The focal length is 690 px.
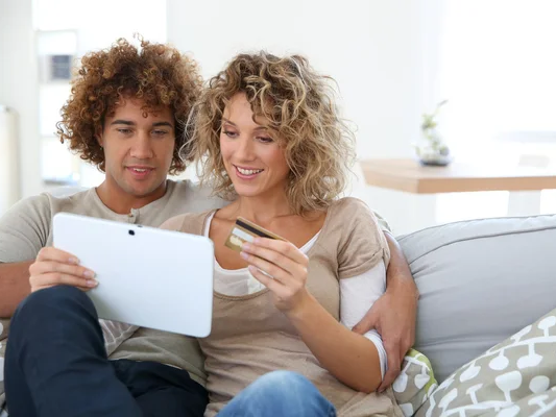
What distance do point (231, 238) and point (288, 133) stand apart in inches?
13.2

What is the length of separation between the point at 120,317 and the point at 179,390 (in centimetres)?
23

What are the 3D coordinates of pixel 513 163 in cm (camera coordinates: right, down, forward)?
(145, -28, 423)

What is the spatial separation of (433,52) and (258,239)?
138 inches

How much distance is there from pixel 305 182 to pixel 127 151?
0.46 metres

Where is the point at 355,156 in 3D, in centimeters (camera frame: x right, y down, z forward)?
(17, -12, 153)

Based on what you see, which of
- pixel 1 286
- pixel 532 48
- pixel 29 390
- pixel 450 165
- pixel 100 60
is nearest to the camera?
pixel 29 390

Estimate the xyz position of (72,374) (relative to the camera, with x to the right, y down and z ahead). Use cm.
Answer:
(-30, 24, 101)

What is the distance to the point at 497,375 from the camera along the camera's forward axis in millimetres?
1249

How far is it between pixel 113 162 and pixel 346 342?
2.45 feet

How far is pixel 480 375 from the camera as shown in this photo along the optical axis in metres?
1.27

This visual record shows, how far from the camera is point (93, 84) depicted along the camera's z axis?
5.44 ft

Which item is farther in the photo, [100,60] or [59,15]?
[59,15]

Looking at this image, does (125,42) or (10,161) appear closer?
(125,42)

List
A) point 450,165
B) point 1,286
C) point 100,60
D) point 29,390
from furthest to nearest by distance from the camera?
point 450,165, point 100,60, point 1,286, point 29,390

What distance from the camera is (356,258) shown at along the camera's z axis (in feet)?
4.51

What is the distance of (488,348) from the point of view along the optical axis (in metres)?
1.40

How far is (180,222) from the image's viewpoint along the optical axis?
147cm

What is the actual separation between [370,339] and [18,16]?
436 cm

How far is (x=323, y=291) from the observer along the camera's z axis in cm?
133

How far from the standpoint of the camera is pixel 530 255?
144 cm

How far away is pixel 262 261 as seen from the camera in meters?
1.11

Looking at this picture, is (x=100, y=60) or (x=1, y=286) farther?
(x=100, y=60)
